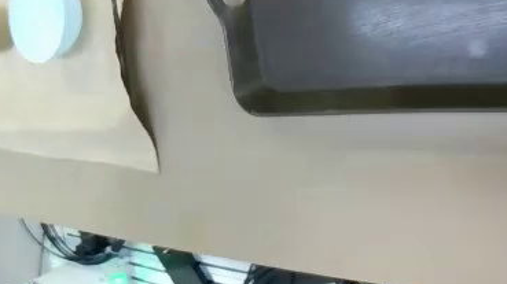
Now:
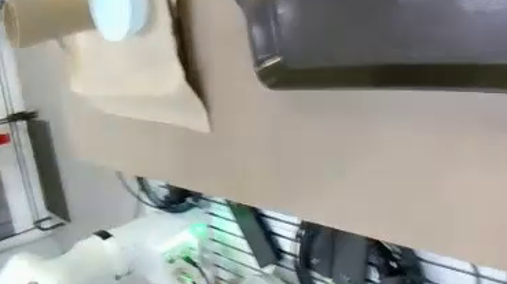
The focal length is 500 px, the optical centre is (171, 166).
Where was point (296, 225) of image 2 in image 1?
[243, 272]
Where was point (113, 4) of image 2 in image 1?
[40, 18]
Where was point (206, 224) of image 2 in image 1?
[127, 275]
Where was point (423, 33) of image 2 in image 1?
[455, 49]
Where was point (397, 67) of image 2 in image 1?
[422, 88]
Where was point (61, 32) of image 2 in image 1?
out of view
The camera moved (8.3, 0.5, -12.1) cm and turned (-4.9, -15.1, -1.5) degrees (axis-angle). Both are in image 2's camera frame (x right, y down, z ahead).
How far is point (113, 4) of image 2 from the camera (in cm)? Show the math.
Same point in image 1: (40, 18)
Lens distortion: too large to triangulate
Depth by eye ≈ 68.4 cm
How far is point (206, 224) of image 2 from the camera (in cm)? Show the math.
Same point in image 1: (127, 275)
Lens distortion: small
Corrected for the turn = (127, 275) rotated by (4.9, 15.1, 1.5) degrees = (257, 232)
Parallax in x = 257 − 206 = 51 px
Pixels from centre = 257 − 171 = 86 px
Depth = (focal length × move right − pixels from centre × move ahead) ÷ parallax = (500 × 8.3 − 86 × (-12.1)) ÷ 51 = (4150 − (-1040.6)) ÷ 51 = 5190.6 ÷ 51 = 101.8 cm
